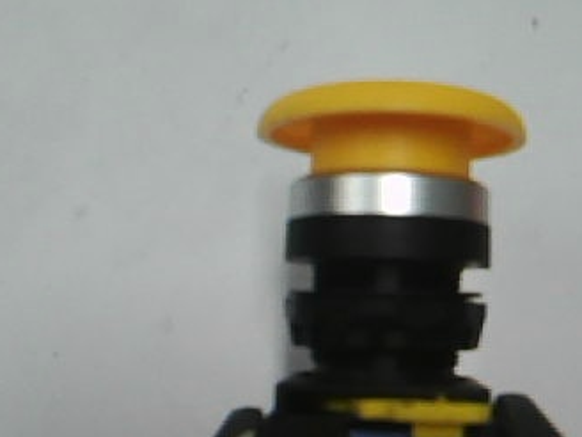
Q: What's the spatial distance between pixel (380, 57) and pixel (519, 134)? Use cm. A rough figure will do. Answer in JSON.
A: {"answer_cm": 7}
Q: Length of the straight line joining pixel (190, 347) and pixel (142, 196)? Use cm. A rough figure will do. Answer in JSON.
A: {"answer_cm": 3}
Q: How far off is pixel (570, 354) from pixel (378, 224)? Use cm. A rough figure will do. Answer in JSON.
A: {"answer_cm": 8}
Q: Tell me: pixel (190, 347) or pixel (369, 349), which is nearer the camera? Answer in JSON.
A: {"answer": "pixel (369, 349)"}
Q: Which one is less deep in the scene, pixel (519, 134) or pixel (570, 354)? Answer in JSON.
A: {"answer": "pixel (519, 134)"}
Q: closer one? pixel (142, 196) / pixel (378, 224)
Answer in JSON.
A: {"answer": "pixel (378, 224)"}
